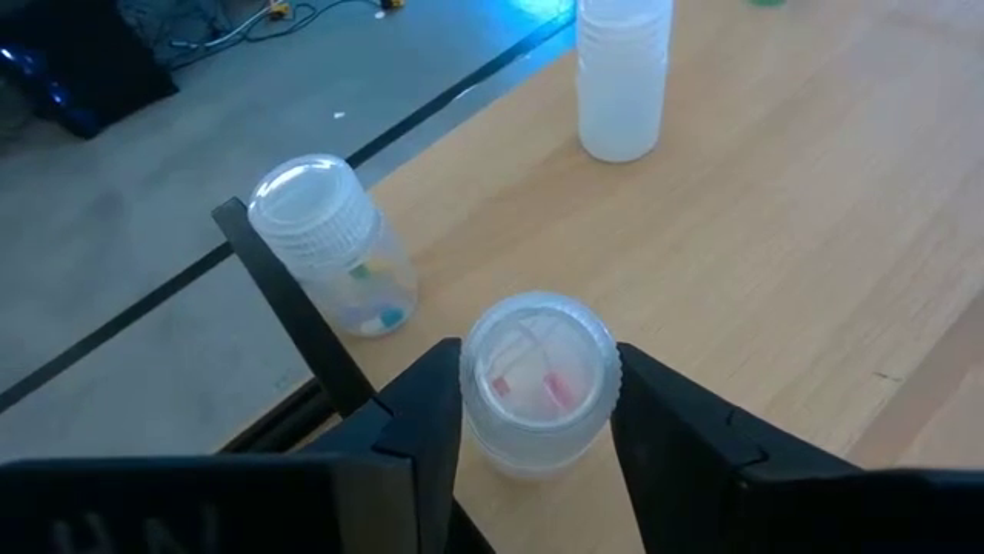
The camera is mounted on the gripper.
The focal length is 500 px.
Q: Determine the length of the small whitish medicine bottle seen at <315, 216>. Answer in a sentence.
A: From one end to the other, the small whitish medicine bottle seen at <315, 216> is roughly 0.066 meters.
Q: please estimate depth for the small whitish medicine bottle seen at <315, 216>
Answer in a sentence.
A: In camera coordinates, the small whitish medicine bottle seen at <315, 216> has a depth of 0.139 meters.
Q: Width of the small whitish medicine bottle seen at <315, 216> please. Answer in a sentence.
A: From the image, the width of the small whitish medicine bottle seen at <315, 216> is estimated at 0.032 meters.
